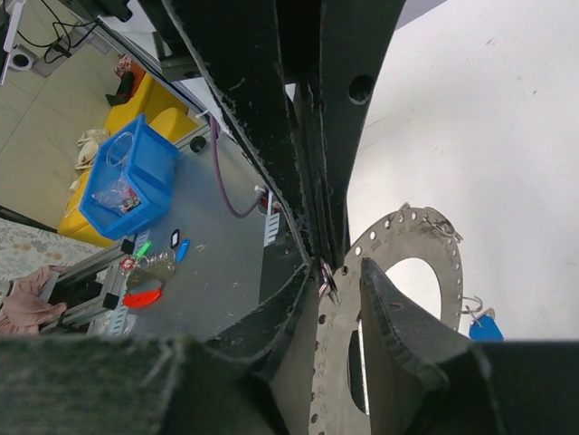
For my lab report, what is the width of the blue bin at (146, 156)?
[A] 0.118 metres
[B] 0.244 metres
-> B
